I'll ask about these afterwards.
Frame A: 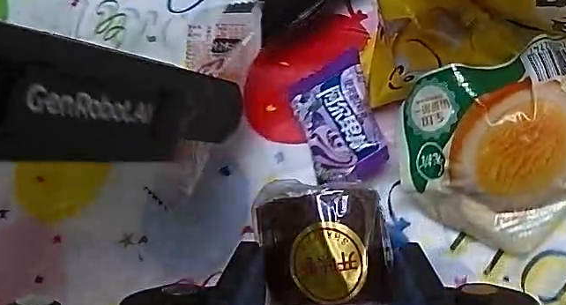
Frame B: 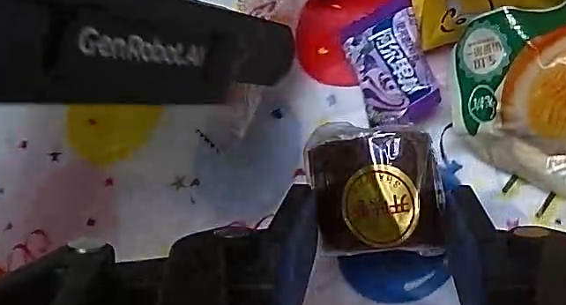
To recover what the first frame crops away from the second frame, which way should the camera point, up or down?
down

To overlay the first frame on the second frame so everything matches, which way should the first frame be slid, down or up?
up

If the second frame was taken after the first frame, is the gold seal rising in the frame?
yes

